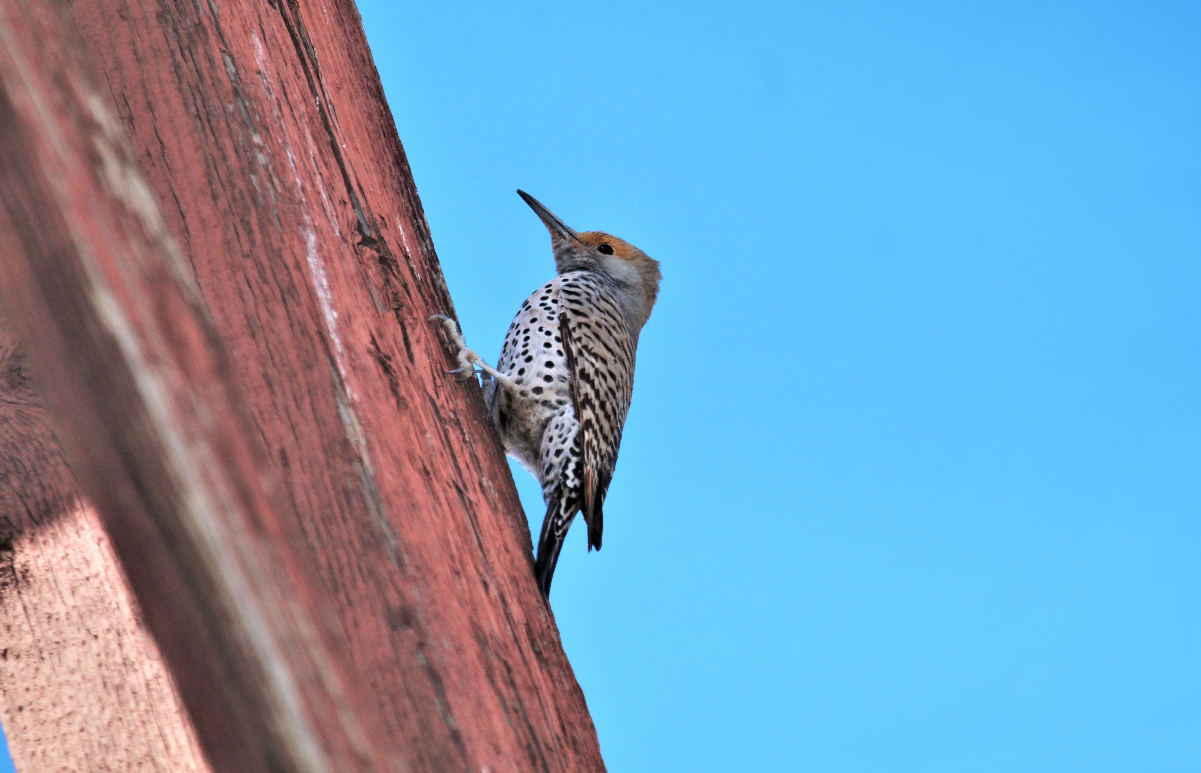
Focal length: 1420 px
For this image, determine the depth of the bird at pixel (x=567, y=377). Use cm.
80 centimetres
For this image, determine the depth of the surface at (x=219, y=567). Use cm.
32 centimetres
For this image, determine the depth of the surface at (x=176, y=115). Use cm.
45 centimetres
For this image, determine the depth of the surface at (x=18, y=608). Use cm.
46 centimetres
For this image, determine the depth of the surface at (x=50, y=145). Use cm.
33 centimetres
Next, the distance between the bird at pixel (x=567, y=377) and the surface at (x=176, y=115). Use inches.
15 inches
